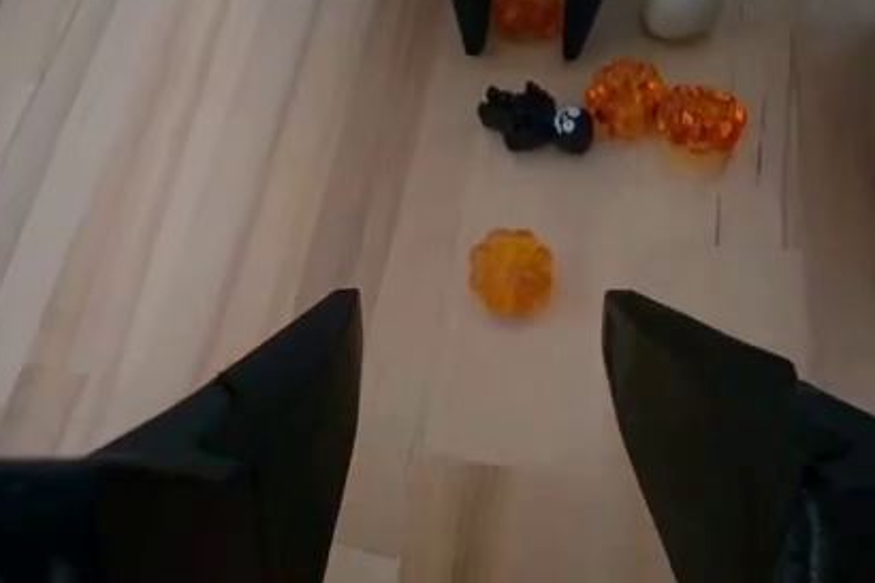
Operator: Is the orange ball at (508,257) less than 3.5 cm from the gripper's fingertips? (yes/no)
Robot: No.
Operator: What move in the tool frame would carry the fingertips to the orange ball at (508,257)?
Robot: Right: 0.9 cm; down: 2.1 cm; forward: 7.4 cm.
